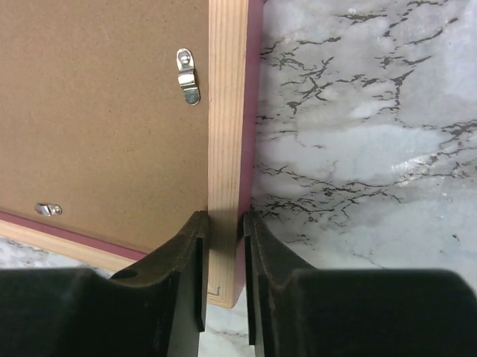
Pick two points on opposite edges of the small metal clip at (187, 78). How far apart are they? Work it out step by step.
Real span ≈ 2.4 cm
Opposite edges: (182, 48), (192, 104)
Span in pixels = sqrt((192 - 182)^2 + (104 - 48)^2) = 57 px
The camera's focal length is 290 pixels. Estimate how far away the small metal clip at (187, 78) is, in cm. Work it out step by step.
Depth = focal length * real span / span in pixels = 290 * 2.4 / 57 = 12.2 cm
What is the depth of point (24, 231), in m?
0.200
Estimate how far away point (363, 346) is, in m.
0.029
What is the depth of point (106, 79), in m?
0.144
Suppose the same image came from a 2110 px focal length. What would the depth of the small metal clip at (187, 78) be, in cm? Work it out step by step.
Depth = focal length * real span / span in pixels = 2110 * 2.4 / 57 = 88.8 cm
